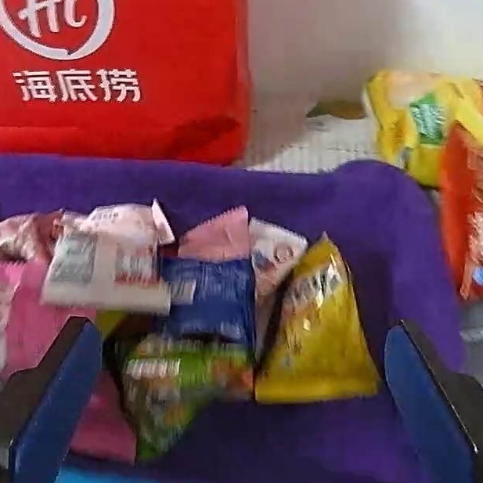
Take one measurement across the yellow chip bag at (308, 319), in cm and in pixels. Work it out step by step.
True size ≈ 7.7 cm
Opposite edges: (302, 258), (318, 401)
Size in pixels = √((318 − 302)² + (401 − 258)²) = 144 px
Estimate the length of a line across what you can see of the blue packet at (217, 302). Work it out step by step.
True size ≈ 4.3 cm
Opposite edges: (171, 302), (253, 303)
Size in pixels = √((253 − 171)² + (303 − 302)²) = 82 px
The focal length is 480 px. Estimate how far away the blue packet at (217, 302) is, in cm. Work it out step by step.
Depth = focal length × true size / size in pixels = 480 × 4.3 / 82 = 25.2 cm
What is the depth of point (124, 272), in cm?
24.7
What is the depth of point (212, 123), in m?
0.33
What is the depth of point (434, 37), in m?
0.39
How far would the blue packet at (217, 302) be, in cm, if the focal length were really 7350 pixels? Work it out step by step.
Depth = focal length × true size / size in pixels = 7350 × 4.3 / 82 = 385.4 cm
